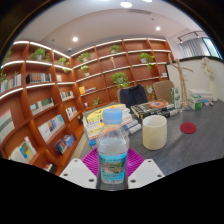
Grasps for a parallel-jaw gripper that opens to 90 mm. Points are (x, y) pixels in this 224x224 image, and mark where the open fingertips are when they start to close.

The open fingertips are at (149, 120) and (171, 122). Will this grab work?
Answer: No

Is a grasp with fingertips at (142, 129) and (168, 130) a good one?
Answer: Yes

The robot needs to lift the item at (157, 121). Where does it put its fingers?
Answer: [[141, 129], [168, 127]]

